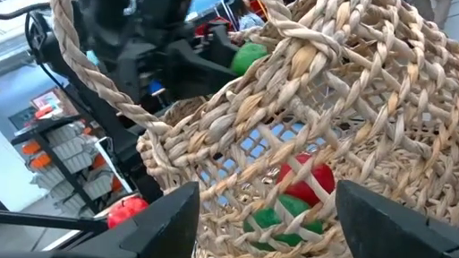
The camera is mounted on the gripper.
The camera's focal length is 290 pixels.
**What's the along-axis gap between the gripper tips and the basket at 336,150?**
5.2 cm

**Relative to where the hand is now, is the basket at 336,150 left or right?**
right

